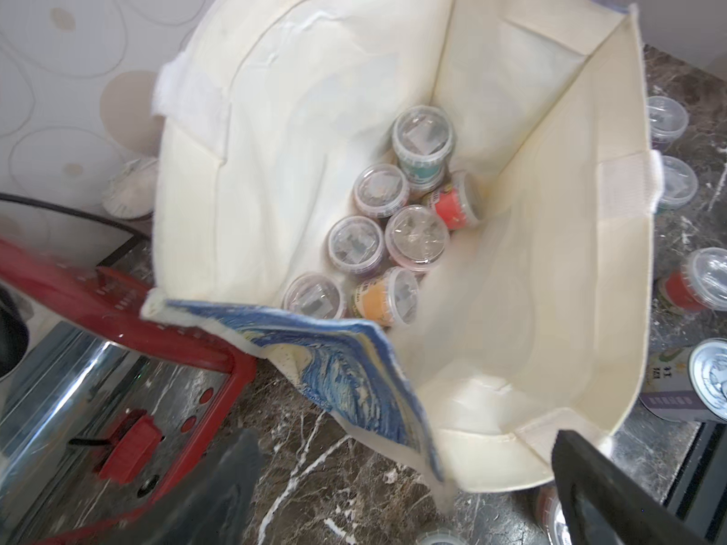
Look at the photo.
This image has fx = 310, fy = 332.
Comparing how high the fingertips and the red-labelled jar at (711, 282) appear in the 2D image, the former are lower.
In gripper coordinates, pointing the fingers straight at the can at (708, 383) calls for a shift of 0.290 m right and 0.133 m down.
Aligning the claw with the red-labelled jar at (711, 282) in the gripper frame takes 0.347 m right and 0.079 m down.
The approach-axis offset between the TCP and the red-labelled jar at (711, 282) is 0.240 m.
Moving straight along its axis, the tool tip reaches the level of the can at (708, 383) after 0.152 m.
